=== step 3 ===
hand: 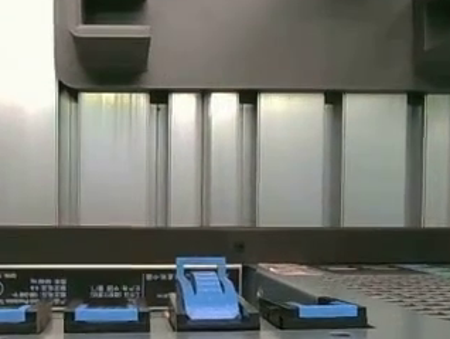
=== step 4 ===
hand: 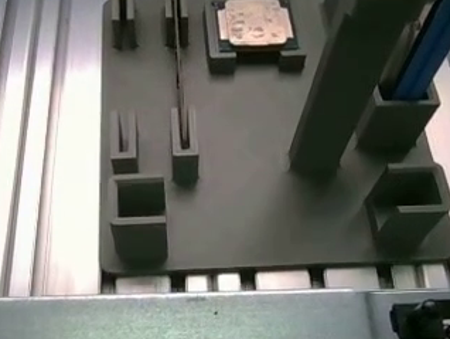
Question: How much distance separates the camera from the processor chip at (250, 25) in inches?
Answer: ~15.9 in

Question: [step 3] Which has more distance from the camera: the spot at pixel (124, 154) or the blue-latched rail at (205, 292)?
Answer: The spot at pixel (124, 154)

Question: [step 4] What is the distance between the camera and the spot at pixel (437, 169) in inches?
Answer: ~12.5 in

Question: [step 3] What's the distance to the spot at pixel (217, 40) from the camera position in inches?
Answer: ~10.1 in

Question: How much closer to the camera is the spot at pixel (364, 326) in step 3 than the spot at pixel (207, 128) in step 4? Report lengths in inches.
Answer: 10.6 in

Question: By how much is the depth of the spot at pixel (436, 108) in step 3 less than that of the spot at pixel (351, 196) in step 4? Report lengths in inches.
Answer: 2.9 in

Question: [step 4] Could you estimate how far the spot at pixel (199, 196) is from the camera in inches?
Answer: ~13.5 in

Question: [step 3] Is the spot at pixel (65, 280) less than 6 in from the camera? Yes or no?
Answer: No

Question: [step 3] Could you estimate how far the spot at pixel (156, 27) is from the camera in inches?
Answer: ~9.9 in

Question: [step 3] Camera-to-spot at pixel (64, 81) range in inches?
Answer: ~9.6 in

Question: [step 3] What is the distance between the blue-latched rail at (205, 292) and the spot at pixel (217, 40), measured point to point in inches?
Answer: ~6.5 in

